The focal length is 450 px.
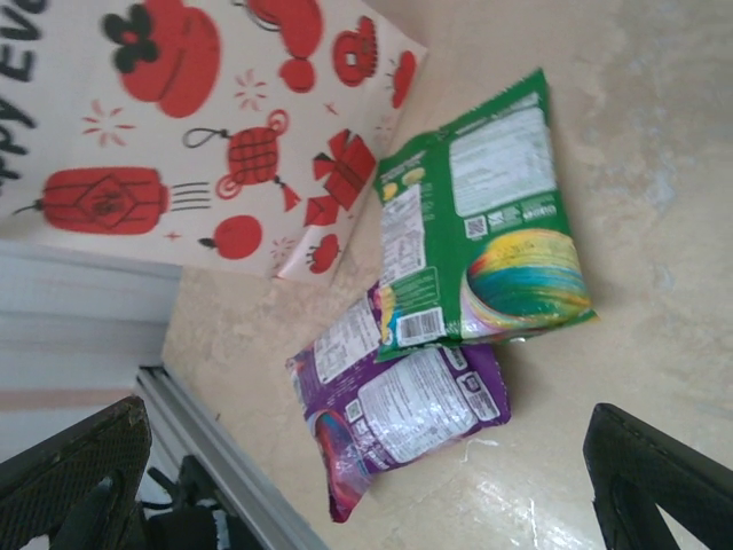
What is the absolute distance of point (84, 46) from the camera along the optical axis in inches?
8.20

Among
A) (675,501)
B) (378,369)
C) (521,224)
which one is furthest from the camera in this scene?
(378,369)

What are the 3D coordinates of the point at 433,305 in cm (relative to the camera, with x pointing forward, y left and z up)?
(26.3, -4.1, -1.9)

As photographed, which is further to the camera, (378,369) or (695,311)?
(378,369)

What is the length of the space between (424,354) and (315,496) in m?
0.17

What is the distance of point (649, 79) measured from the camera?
23.4 centimetres

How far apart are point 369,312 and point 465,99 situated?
0.17 meters

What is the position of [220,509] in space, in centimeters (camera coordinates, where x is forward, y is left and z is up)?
(44.9, 14.4, -23.8)

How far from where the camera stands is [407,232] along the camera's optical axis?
0.30 meters

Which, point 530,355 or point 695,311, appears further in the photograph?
point 530,355

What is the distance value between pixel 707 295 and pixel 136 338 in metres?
0.69

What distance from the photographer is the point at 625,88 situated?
0.24 metres

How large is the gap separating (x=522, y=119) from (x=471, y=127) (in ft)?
0.11

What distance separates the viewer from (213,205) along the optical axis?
282 mm

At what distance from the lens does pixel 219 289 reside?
1.764ft

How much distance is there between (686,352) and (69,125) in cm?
31.1

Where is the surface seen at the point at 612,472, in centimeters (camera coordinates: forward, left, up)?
(8.5, -4.7, -3.8)

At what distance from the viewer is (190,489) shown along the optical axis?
0.49 meters

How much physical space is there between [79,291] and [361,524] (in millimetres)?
500

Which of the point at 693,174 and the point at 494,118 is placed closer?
the point at 693,174

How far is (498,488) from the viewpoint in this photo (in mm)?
260

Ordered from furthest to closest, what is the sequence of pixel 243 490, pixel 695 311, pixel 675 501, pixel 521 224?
pixel 243 490
pixel 521 224
pixel 695 311
pixel 675 501

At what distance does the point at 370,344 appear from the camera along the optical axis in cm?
30.9
